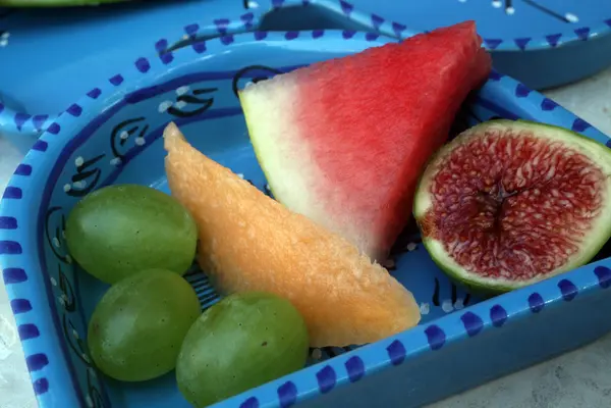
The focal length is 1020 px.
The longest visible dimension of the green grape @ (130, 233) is 26 millimeters.
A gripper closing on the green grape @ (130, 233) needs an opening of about 18 millimeters.
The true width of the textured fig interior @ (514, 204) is 37 millimeters.
